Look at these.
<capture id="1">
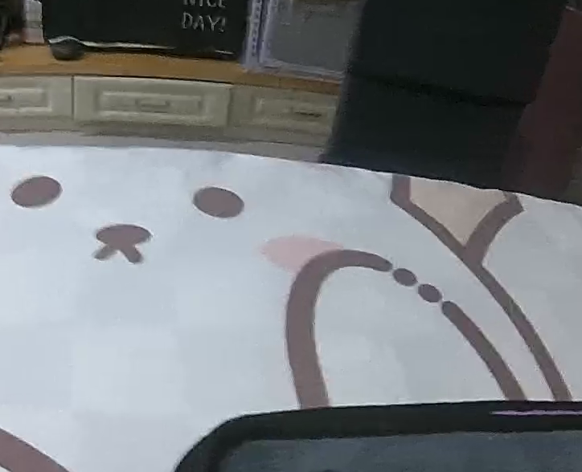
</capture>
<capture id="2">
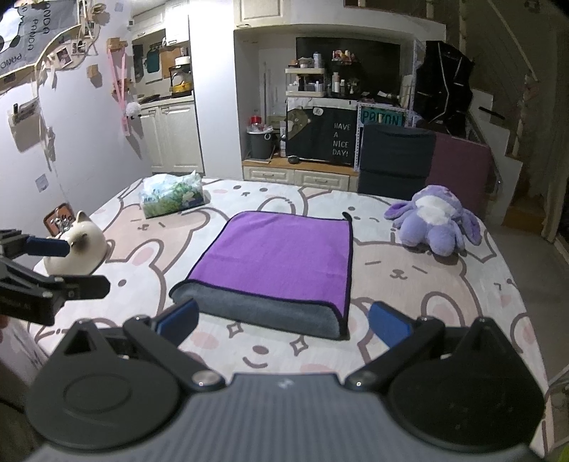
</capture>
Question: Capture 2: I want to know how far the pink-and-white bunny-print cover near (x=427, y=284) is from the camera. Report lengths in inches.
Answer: 17.9 inches.

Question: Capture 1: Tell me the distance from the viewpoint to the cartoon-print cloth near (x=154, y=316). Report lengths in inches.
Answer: 8.7 inches.

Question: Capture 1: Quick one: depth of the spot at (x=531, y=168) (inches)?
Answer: 73.6 inches.

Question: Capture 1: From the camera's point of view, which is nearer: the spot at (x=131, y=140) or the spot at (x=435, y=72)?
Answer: The spot at (x=435, y=72).

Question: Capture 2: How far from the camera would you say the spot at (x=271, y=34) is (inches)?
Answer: 76.7 inches.

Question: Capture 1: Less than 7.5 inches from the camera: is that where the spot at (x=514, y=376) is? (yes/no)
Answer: No.

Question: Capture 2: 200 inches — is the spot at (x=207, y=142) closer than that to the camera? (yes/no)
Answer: Yes.

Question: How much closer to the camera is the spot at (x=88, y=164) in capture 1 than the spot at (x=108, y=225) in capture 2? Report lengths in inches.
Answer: 13.6 inches.

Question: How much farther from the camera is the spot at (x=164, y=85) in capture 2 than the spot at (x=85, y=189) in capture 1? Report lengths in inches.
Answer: 86.5 inches.

